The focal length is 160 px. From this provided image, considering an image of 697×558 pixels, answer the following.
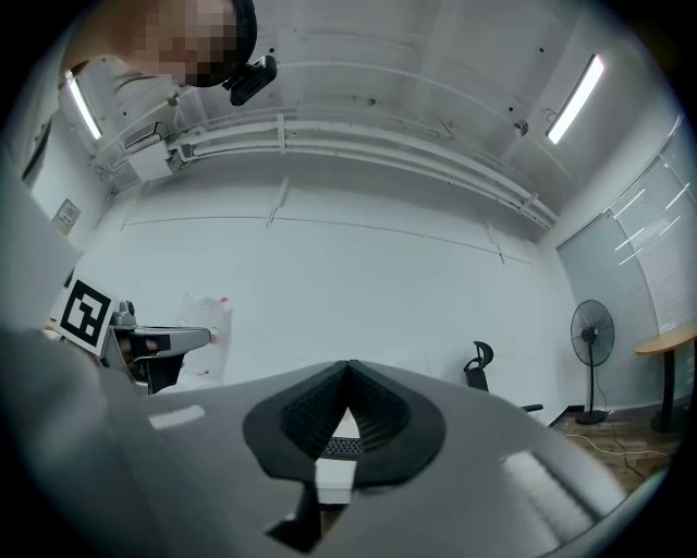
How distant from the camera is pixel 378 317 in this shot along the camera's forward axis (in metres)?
1.112

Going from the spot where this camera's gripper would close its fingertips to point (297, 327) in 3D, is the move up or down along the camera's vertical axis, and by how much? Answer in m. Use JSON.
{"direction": "down", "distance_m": 0.276}

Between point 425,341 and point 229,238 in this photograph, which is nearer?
point 425,341

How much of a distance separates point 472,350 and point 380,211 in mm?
1510

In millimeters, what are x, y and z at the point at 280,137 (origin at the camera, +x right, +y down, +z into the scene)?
(-627, -1298, 1195)

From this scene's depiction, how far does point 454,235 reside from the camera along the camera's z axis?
5.228 feet

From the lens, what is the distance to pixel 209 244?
120.0cm

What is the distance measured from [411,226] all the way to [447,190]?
1221 millimetres

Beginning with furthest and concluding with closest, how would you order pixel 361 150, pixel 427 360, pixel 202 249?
pixel 361 150, pixel 202 249, pixel 427 360

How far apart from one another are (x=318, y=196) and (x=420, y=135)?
1.458 metres

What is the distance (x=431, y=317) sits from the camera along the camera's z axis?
115.6 centimetres

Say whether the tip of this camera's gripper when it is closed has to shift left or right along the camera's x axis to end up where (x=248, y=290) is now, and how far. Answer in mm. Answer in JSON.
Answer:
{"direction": "left", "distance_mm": 710}

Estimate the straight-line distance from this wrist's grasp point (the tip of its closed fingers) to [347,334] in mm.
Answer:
990

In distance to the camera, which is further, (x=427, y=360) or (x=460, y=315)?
(x=460, y=315)

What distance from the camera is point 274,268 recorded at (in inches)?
46.52

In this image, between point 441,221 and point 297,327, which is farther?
point 441,221

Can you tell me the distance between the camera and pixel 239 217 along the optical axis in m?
1.360

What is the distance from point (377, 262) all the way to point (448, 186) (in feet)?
6.419

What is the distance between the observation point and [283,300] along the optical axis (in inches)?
42.89

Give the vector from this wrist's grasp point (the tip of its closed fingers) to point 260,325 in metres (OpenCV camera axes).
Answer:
(-0.571, 0.267, 0.889)

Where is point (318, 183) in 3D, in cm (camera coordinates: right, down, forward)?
(-33.2, -106.2, 170.4)

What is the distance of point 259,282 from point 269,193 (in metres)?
1.043

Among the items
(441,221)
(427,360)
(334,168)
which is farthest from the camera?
(334,168)

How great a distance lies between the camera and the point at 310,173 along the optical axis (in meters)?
1.779

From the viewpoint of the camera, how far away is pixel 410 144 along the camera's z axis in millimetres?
1230

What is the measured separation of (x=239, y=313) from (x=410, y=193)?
2.152m

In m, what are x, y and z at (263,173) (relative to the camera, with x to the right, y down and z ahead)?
(-1.047, -1.278, 1.703)
